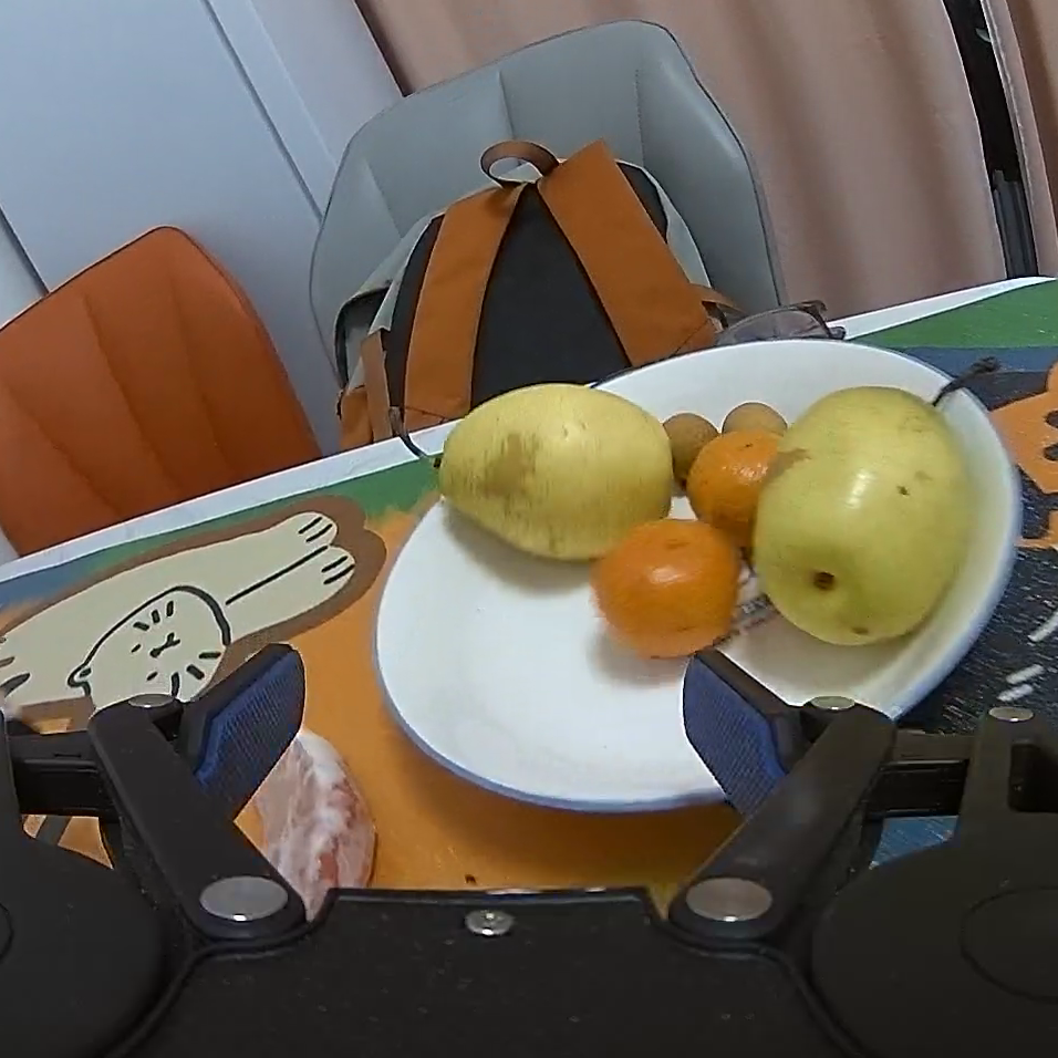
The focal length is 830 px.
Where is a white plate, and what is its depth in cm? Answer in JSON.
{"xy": [505, 673], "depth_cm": 26.1}
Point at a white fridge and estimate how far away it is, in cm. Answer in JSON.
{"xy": [154, 49], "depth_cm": 92.9}
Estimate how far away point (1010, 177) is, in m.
1.261
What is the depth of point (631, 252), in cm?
62.4
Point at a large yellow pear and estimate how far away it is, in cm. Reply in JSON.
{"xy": [553, 468], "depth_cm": 26.8}
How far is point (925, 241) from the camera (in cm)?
131.5
